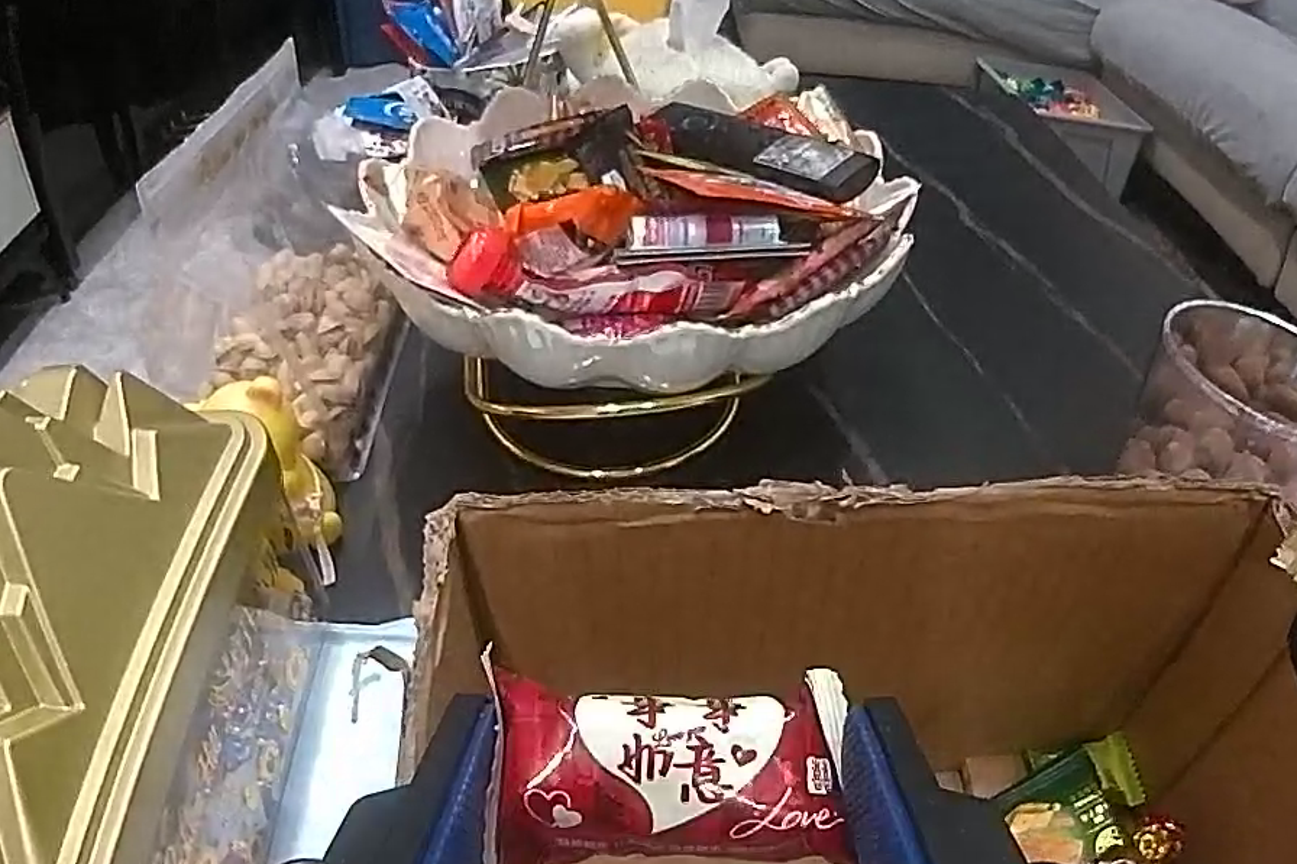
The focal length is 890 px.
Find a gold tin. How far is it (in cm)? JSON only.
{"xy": [60, 536], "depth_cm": 21.0}
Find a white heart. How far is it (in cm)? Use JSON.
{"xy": [686, 751], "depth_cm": 11.0}
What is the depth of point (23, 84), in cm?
112.8
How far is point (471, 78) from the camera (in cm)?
69.9
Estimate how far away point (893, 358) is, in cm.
51.3
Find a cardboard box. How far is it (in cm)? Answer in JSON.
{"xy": [1025, 615], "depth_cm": 24.3}
